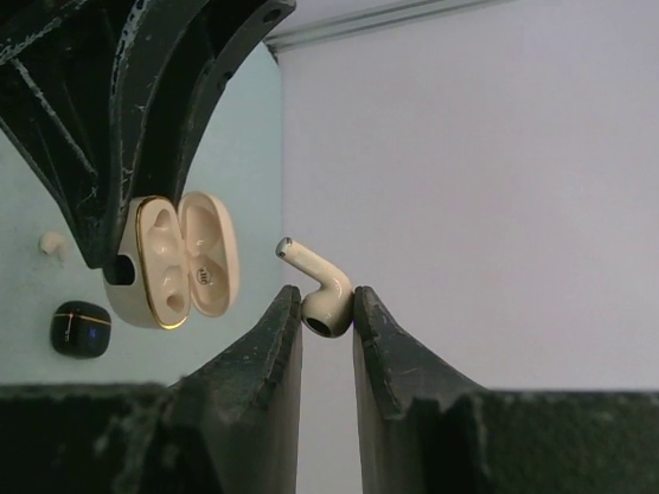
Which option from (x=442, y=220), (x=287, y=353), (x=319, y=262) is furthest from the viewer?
(x=442, y=220)

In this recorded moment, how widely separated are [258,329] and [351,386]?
72.4cm

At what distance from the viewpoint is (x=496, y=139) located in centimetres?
83.0

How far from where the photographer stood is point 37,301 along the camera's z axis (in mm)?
388

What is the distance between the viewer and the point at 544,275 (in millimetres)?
749

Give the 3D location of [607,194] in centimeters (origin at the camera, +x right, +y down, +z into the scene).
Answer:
(41.0, -7.7, 74.7)

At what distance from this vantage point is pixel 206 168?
26.23 inches

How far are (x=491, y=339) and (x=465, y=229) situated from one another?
0.573 feet

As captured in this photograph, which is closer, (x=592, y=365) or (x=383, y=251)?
(x=592, y=365)

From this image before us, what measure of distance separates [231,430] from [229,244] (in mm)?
168

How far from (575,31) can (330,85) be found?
0.432m

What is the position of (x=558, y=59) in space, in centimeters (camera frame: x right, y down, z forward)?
(37.7, -30.8, 82.7)

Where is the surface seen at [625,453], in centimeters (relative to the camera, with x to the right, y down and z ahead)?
(1.8, 1.3, 3.2)

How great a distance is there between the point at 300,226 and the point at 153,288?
717mm

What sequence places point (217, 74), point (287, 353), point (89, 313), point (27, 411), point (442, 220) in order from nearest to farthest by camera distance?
point (27, 411) → point (287, 353) → point (217, 74) → point (89, 313) → point (442, 220)

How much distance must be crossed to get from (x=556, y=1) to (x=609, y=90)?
19.5cm

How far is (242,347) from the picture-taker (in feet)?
0.318

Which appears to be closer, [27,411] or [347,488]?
[27,411]

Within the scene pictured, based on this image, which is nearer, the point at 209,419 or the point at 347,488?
the point at 209,419

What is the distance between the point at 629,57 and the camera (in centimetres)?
78.6

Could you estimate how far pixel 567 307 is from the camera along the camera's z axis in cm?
72.8

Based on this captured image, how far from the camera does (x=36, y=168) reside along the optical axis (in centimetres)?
18.8

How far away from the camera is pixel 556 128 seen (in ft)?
2.625
